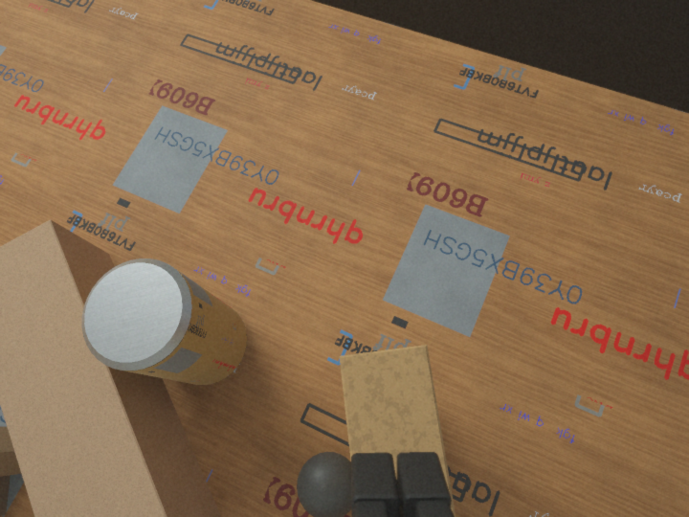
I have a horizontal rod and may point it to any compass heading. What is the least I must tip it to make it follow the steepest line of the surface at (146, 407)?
around 90 degrees
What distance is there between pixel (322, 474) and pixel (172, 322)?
around 140mm
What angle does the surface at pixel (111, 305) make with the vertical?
around 90 degrees
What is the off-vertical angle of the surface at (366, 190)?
around 90 degrees
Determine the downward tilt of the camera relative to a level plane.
around 71 degrees
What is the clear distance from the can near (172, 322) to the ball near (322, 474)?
around 88mm
